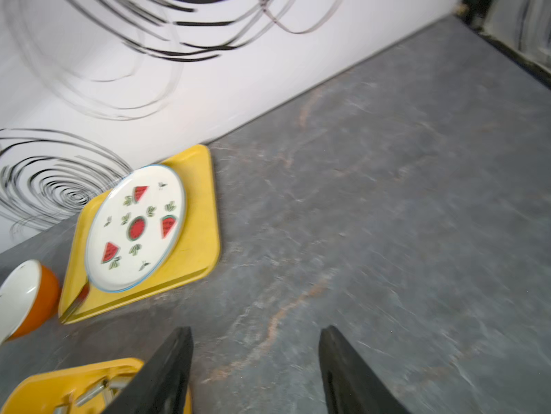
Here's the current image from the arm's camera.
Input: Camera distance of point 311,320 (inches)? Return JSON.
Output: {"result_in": 9.6}
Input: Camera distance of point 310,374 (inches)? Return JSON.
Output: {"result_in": 8.9}
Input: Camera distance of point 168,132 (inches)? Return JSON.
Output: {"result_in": 15.7}
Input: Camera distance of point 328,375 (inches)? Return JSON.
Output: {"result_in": 3.4}
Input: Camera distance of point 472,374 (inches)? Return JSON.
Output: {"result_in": 7.7}
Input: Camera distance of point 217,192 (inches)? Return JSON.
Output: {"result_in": 13.9}
